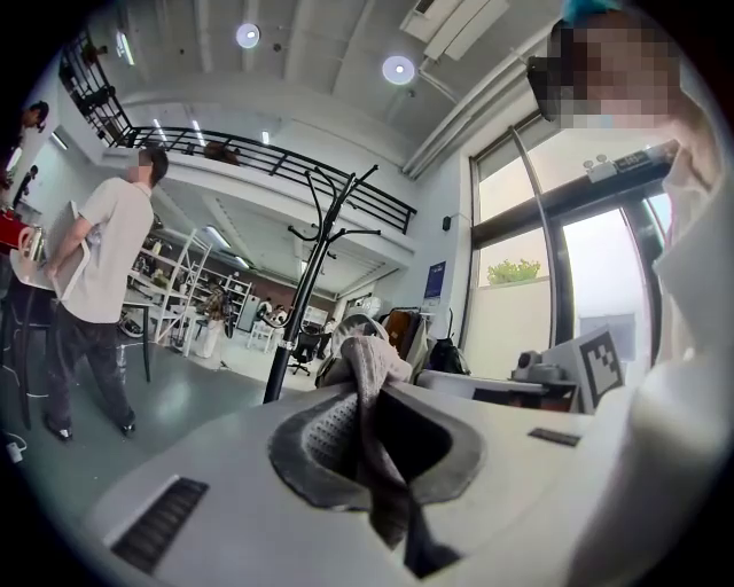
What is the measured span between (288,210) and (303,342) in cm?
281.9

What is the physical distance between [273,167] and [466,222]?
3147mm

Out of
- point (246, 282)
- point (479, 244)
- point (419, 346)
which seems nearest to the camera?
point (419, 346)

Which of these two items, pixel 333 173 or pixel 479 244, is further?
pixel 333 173

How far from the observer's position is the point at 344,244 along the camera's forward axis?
2.693 meters

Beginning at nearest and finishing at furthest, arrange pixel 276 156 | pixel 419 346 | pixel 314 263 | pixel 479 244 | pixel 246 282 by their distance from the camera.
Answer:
pixel 314 263 < pixel 419 346 < pixel 479 244 < pixel 276 156 < pixel 246 282

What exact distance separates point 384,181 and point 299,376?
4562 millimetres

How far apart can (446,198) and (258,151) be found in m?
3.314

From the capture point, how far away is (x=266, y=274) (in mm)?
6345

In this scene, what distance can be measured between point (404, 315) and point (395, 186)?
2.894m

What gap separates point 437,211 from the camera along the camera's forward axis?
2.502 metres

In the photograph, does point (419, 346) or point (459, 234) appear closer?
point (419, 346)

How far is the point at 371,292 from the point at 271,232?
265.0cm

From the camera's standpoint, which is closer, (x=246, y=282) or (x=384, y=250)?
(x=384, y=250)

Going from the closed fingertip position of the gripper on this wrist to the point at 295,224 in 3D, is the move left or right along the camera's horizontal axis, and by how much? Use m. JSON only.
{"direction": "left", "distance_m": 1.161}

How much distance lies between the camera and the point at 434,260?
222.0 cm

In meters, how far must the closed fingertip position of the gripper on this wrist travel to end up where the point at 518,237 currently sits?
2.235

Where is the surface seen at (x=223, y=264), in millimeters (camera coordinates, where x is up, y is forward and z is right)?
(1164, 5538, -5685)

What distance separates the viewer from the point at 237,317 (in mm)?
5741

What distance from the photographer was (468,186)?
2.212 meters

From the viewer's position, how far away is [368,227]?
254.9cm

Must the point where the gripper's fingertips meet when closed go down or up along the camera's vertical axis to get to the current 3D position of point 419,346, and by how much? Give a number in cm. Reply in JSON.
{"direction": "down", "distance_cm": 39.9}

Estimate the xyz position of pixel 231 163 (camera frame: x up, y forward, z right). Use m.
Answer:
(2.360, 2.178, -2.486)

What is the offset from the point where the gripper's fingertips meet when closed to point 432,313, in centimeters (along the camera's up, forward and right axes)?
(-13.3, 148.1, 59.8)

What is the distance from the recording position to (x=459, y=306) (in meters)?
1.781

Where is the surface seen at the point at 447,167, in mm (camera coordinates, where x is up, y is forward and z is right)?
(2281, 2568, 1415)

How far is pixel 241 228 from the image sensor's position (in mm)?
3472
